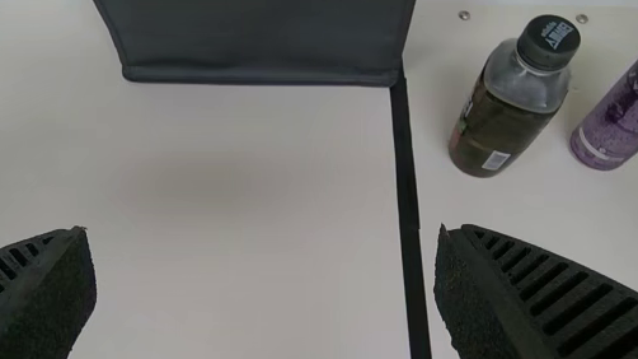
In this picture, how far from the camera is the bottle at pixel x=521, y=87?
roughly 383 millimeters
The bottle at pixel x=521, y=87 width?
roughly 64 millimeters
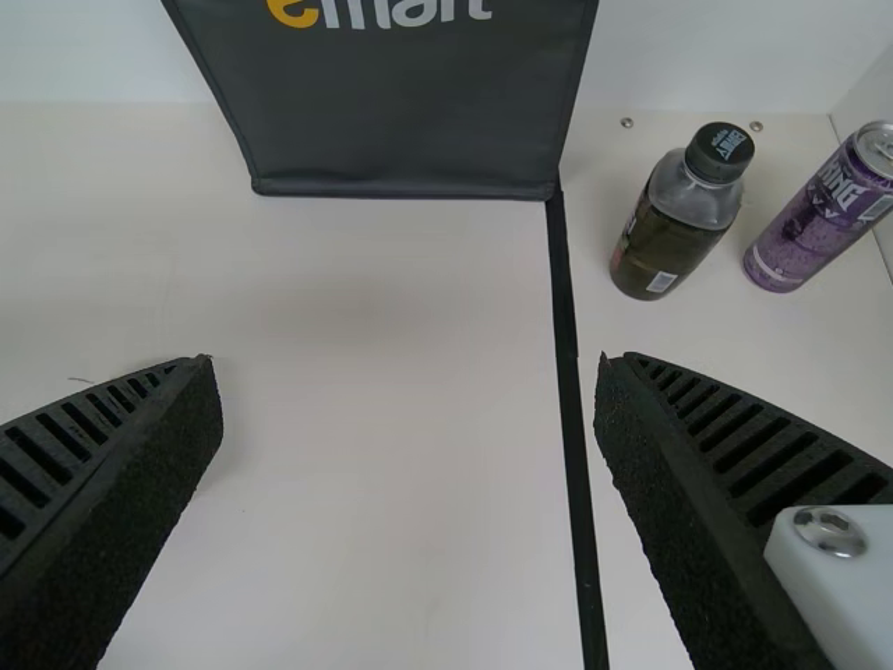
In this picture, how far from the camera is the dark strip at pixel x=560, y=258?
roughly 516 millimeters
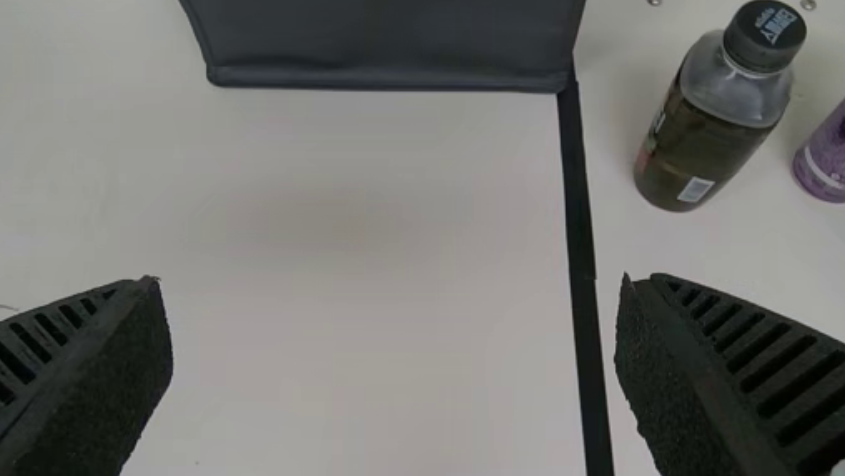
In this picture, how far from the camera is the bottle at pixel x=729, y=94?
roughly 383 millimeters
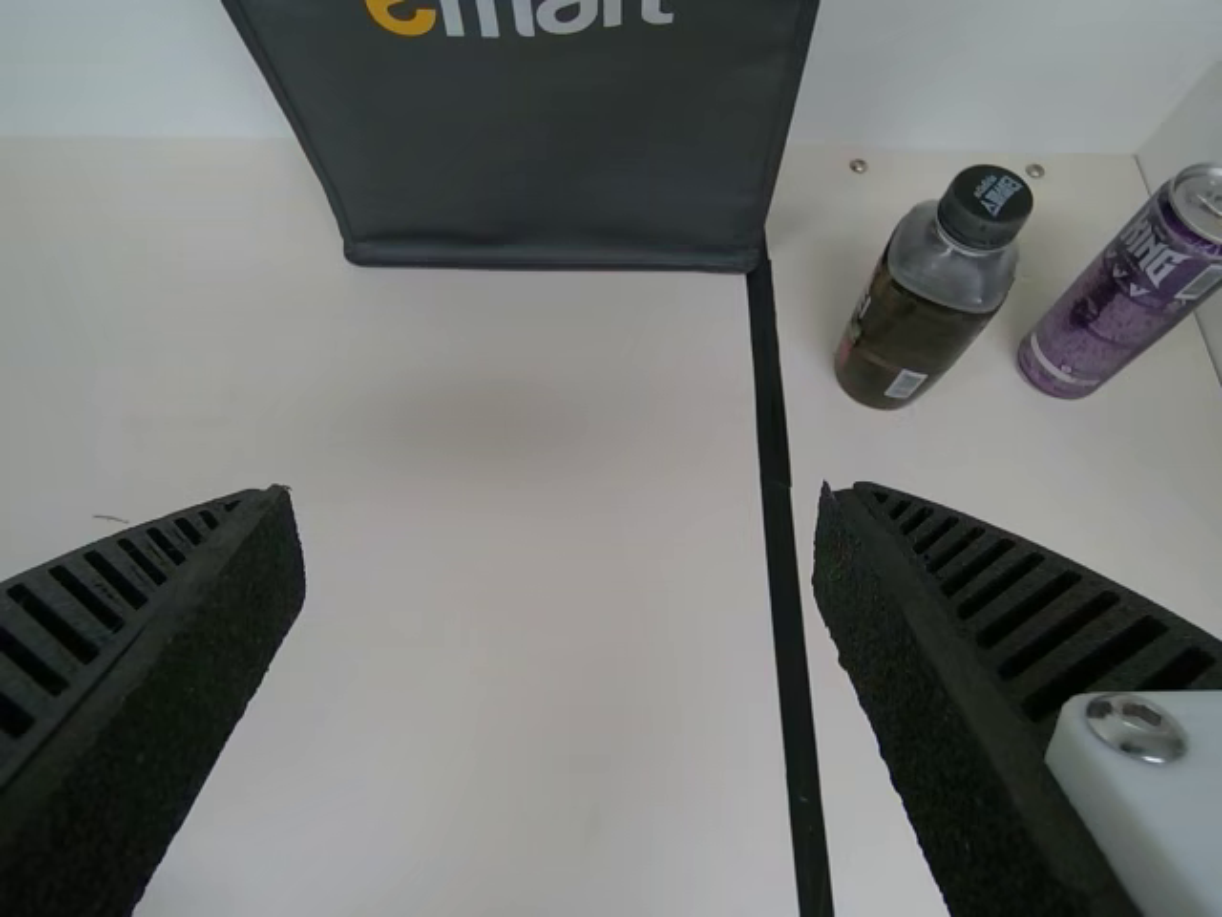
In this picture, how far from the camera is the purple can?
roughly 393 millimeters
